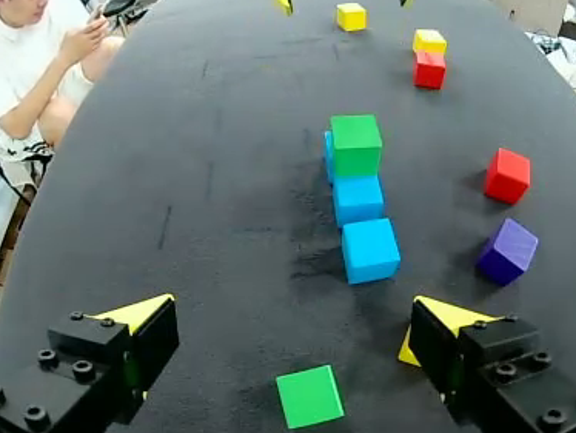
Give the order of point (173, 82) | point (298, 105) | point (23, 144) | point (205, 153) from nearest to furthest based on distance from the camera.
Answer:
point (205, 153) < point (298, 105) < point (173, 82) < point (23, 144)

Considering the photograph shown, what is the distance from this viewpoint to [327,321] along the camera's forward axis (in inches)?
7.97

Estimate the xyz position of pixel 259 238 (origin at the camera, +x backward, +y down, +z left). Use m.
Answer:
(-0.238, 0.016, 0.021)

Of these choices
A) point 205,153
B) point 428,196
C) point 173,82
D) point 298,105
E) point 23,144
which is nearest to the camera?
point 428,196

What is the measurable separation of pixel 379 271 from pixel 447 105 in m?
0.205

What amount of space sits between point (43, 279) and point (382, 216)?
0.982 ft

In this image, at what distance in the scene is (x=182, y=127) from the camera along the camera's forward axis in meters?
0.310

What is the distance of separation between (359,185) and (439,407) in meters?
0.159

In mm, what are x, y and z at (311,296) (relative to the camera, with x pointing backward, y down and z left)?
(-212, 54, -16)

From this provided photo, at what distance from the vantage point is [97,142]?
1.033 feet

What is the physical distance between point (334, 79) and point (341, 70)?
0.066 feet

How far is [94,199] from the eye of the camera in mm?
273

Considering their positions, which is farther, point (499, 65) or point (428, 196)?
point (499, 65)

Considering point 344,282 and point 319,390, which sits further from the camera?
point 344,282

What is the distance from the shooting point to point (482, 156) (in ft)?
0.837

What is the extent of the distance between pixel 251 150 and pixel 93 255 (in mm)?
170

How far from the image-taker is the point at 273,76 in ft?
1.114

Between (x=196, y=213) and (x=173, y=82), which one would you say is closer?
(x=196, y=213)

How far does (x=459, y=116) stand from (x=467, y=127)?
16 millimetres

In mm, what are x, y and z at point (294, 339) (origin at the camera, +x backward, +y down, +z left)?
(-198, 79, -4)

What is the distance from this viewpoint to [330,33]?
381 mm

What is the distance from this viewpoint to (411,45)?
13.97 inches

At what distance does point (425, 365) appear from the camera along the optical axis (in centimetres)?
9.1
